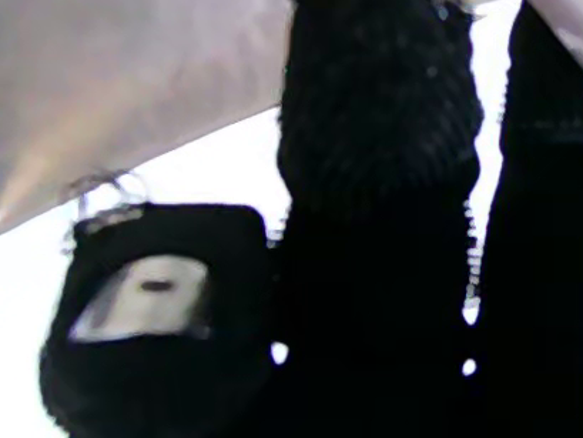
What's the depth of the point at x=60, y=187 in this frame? 0.367 metres
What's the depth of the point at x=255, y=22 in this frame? 0.430 metres
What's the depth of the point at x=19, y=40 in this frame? 0.363 metres
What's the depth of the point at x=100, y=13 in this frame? 0.382 metres
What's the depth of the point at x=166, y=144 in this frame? 0.396 metres
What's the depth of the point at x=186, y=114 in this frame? 0.404 metres
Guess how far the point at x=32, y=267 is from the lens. 0.360 metres
